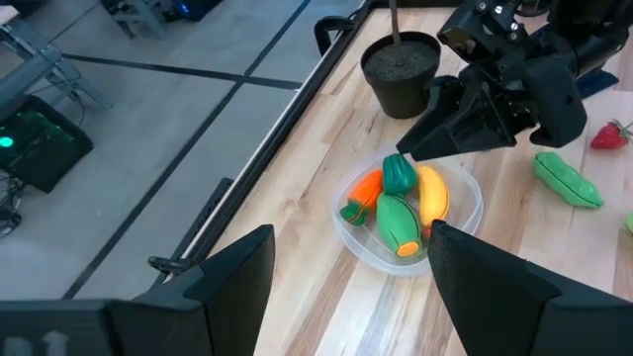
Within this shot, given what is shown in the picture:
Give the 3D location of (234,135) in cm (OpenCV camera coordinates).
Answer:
(-51.8, -27.8, 196.0)

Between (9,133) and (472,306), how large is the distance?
282.7 centimetres

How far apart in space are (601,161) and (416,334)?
327 mm

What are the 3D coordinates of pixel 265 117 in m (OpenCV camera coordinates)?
(-0.333, -0.395, 1.975)

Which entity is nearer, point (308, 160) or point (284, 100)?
point (308, 160)

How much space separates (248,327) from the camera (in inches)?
3.18

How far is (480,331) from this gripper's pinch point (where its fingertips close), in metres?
0.047

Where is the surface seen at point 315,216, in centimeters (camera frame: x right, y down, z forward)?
(-0.7, 5.3, 49.1)

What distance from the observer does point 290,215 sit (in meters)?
0.505

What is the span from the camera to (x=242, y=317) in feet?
0.249

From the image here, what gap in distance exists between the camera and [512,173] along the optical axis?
0.436 metres

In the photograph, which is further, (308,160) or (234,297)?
(308,160)

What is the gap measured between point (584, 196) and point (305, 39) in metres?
2.301

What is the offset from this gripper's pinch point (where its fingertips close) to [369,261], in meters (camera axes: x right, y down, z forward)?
(0.050, 0.077, 0.276)

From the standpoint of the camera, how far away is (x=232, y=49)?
2579 mm

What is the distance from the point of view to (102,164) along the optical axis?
2.208 m

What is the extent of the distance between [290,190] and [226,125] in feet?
5.438

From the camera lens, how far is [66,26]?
3.837 metres

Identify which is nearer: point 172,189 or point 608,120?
point 608,120

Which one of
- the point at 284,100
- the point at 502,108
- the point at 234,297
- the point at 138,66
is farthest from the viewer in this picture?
the point at 138,66

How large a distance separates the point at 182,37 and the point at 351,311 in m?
3.291

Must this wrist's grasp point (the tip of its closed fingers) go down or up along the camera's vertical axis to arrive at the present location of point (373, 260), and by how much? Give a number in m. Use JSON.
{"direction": "down", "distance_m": 0.075}

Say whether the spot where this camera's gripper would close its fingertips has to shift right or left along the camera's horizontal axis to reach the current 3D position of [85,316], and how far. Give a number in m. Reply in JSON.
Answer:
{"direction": "left", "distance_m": 0.036}

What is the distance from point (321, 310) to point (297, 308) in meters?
0.034

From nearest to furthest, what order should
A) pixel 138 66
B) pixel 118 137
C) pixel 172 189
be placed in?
pixel 172 189 → pixel 118 137 → pixel 138 66

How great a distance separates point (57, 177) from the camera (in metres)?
2.245

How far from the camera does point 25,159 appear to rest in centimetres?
210.7
